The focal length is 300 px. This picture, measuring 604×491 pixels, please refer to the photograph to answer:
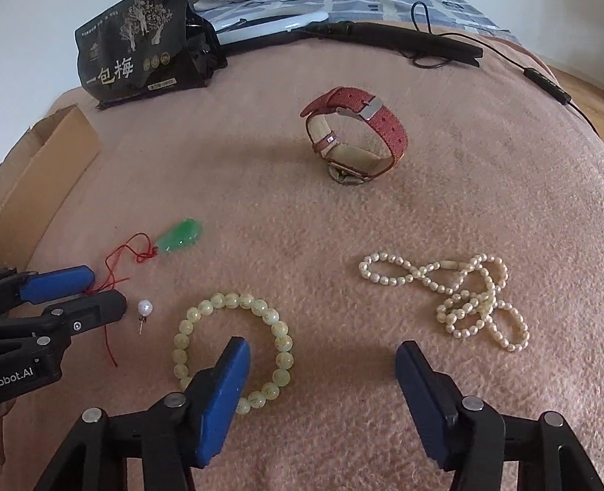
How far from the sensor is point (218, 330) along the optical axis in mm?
139

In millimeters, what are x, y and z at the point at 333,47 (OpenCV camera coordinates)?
(36, -251, 316)

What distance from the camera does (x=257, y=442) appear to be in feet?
0.353

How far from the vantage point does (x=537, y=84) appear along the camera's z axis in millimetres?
241

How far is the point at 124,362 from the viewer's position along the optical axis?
0.135 meters

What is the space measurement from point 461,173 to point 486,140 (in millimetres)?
54

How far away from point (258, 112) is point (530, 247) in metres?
0.230

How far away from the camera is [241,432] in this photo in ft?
0.363

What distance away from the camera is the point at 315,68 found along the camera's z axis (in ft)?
0.926

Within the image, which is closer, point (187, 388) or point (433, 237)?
point (187, 388)

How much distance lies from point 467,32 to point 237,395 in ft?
1.787

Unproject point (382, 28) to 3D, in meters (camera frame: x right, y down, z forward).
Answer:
(0.094, -0.272, 0.289)

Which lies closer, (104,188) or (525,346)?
(525,346)

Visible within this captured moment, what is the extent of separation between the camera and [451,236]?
0.479 ft

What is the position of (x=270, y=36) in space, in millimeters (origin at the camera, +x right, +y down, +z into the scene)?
(-46, -285, 334)

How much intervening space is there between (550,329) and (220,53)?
0.427 meters

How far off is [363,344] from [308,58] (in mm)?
318

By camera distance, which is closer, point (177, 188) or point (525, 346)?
point (525, 346)

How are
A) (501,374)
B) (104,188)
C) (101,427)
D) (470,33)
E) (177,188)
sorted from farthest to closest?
(470,33)
(104,188)
(177,188)
(501,374)
(101,427)

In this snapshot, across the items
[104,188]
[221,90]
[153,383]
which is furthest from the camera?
[221,90]

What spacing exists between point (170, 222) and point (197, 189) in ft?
0.100

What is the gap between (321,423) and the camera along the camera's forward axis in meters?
0.109

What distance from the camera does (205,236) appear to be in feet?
0.563
